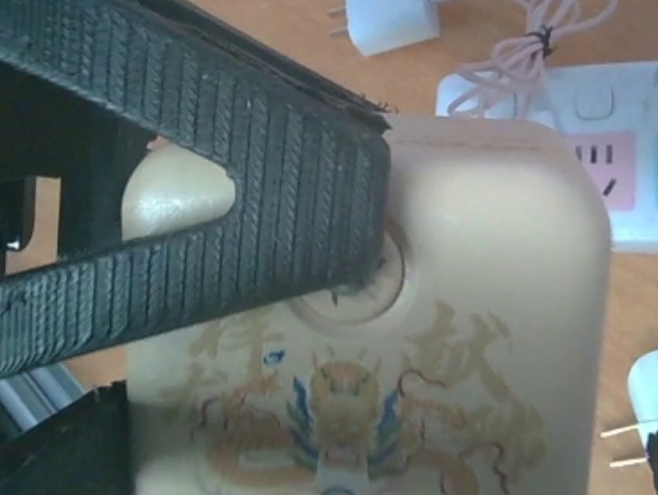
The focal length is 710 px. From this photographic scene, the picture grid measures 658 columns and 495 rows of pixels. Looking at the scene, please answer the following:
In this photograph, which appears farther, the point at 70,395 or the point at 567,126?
the point at 70,395

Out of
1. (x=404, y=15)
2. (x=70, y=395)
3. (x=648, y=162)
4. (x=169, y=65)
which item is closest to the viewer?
(x=169, y=65)

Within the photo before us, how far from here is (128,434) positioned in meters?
0.094

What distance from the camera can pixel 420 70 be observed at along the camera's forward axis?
363 mm

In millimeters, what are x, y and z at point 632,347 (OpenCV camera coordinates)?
(128, 42, 293)

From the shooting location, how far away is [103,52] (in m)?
0.068

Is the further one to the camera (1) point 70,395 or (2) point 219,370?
(1) point 70,395

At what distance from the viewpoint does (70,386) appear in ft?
1.385

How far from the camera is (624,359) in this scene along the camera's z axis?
0.962 feet

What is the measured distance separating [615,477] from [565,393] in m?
0.243

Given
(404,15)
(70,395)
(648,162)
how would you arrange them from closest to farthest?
(648,162), (404,15), (70,395)

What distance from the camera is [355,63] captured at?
38.1 centimetres

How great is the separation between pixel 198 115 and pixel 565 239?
39 mm

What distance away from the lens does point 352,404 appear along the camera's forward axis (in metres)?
0.081

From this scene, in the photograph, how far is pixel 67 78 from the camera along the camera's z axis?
6.9 centimetres

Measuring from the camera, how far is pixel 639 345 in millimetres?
292

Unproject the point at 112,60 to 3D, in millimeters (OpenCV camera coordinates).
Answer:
(-21, -18, 68)

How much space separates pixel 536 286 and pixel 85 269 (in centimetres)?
4.6

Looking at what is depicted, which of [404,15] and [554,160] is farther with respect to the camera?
[404,15]

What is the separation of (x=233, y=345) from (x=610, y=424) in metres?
0.252

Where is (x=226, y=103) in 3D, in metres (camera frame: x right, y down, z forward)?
(-0.010, -0.014, 0.070)

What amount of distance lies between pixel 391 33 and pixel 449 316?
11.77 inches

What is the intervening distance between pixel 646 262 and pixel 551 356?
0.248m
